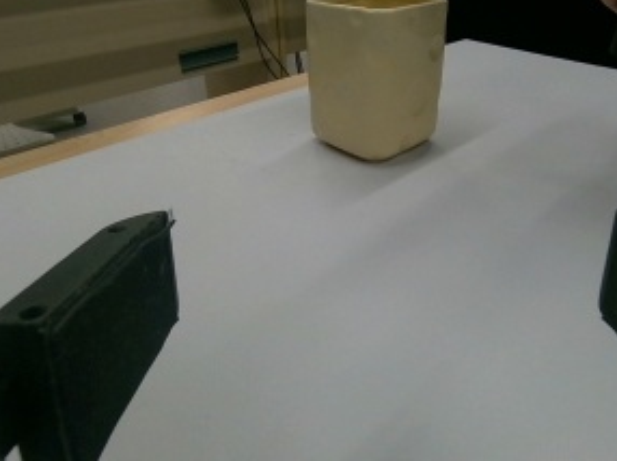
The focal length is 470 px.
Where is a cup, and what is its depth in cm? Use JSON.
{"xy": [376, 26], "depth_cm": 29.4}
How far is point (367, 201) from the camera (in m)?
0.308
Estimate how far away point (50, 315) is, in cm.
6.0
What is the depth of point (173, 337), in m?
0.213
